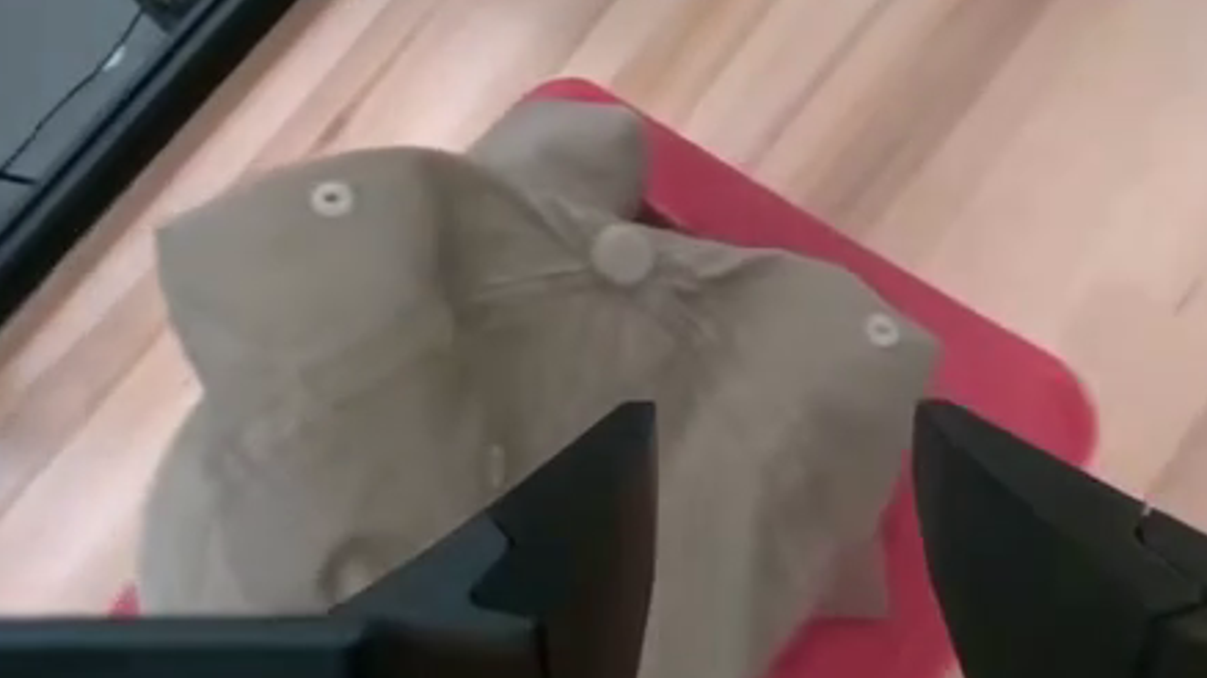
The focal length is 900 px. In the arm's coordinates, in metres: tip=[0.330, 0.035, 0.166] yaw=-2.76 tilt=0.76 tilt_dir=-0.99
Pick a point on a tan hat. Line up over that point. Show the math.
Tan hat: pixel (431, 307)
Going straight down, the gripper lands at: (841, 550)
Offset right in the image ≈ -0.082 m
Offset up in the image ≈ 0.047 m
Image right, in the arm's axes = (cos(yaw), sin(yaw)) = (cos(-2.76), sin(-2.76)) = (-0.928, -0.372)
Image up, in the arm's axes = (-sin(yaw), cos(yaw)) = (0.372, -0.928)
Move = offset right × image right + offset up × image up = -0.082 × (-0.928, -0.372) + 0.047 × (0.372, -0.928) = (0.094, -0.013) m
Goal = tip + move = (0.330, 0.035) + (0.094, -0.013) = (0.424, 0.022) m
Distance to move = √(0.094² + (-0.013)²) = 0.095 m
Already lined up (within 0.02 m)? 0.095 ≥ 0.02, so no
